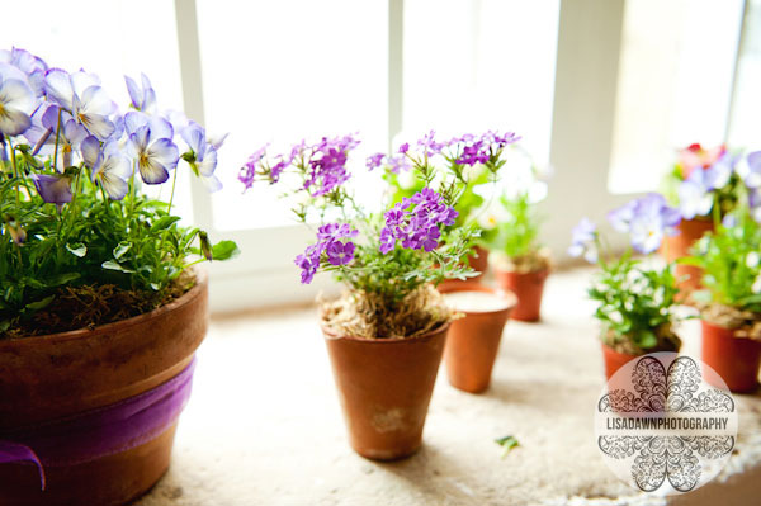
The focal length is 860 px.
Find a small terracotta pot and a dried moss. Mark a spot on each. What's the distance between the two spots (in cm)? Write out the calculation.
Small terracotta pot: pixel (386, 389), depth ≈ 54.0 cm
Dried moss: pixel (386, 315), depth ≈ 54.6 cm
Offset across the image ≈ 4.7 cm
Depth offset = 54.6 - 54.0 = 0.6 cm
Total distance = sqrt(offset across the image^2 + depth offset^2) = sqrt(4.7^2 + 0.6^2) = 4.7 cm
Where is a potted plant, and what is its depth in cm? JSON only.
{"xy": [384, 273], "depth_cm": 53.5}
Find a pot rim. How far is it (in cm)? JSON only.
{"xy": [386, 339], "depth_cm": 52.8}
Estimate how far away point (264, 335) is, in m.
0.74
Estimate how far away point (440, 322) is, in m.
0.56
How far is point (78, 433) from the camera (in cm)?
47.0
